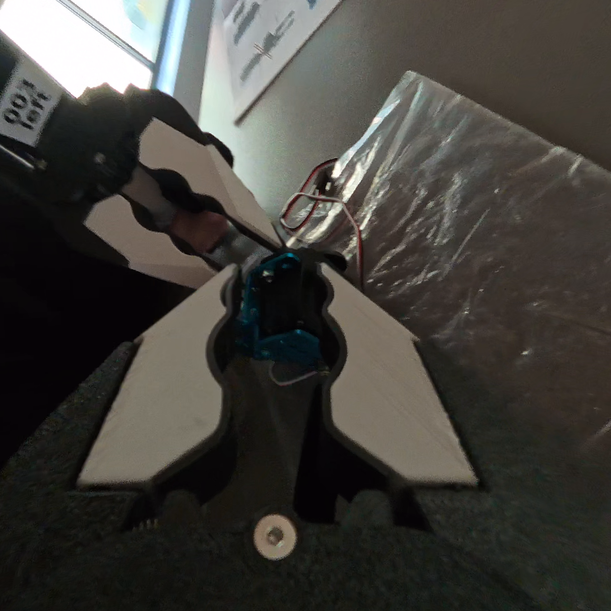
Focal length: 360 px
<question>how far away is pixel column 597, row 294 from the camera in this shot
Reply in plain English.</question>
<answer>That's 0.124 m.</answer>
<question>Which is nearer in depth, pixel column 219, row 467 or pixel column 425, row 244? Reply in plain English.</question>
<answer>Closer: pixel column 219, row 467</answer>
<question>camera to pixel column 439, row 580 distance pls
Reply in plain English.</question>
<answer>The depth is 0.049 m.</answer>
<question>Is pixel column 207, row 114 farther from the camera than pixel column 604, row 568, or is it the other way around? Reply in plain English.</question>
<answer>Farther: pixel column 207, row 114</answer>
<question>How far is pixel column 425, row 244 to pixel column 597, row 294? Reply in plain English.</question>
<answer>0.066 m</answer>
<question>Estimate how far from the lens pixel column 245, row 468 is. Reply in plain English.</question>
<answer>It's roughly 0.209 m from the lens.</answer>
<question>How long would a straight line from pixel column 439, row 580 to pixel column 604, row 568 be? Reply in plain English.</question>
<answer>Around 0.090 m, point to point.</answer>
